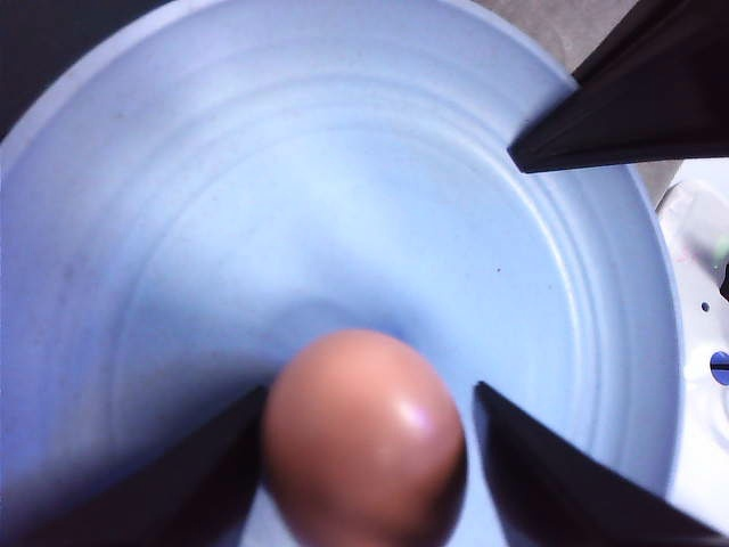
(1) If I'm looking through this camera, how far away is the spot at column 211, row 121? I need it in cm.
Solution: 13.0 cm
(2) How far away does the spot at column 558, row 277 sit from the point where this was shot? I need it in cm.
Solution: 17.9 cm
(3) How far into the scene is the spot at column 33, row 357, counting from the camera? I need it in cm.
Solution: 10.6 cm
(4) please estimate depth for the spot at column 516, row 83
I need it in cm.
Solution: 16.1 cm
